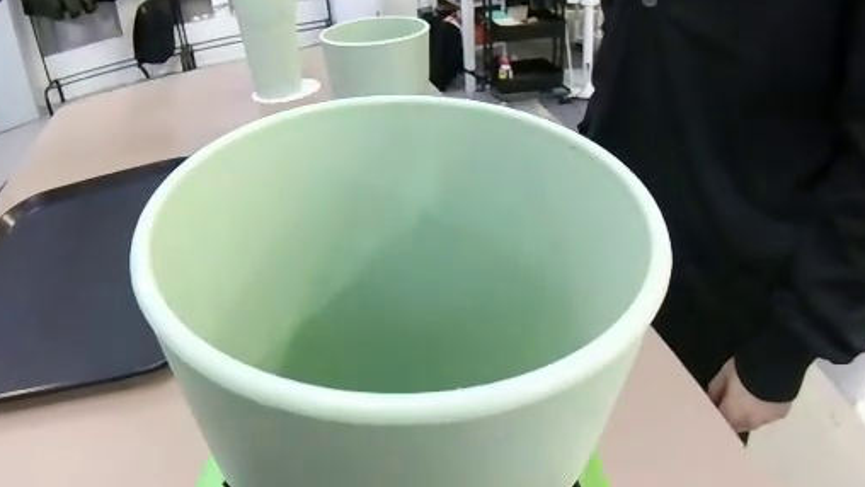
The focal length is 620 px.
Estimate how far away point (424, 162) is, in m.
0.12
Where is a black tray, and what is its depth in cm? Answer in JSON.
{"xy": [41, 319], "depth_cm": 46.1}
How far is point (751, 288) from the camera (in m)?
0.50
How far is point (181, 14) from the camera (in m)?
3.76
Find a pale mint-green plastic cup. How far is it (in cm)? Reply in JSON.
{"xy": [375, 55], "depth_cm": 43.8}
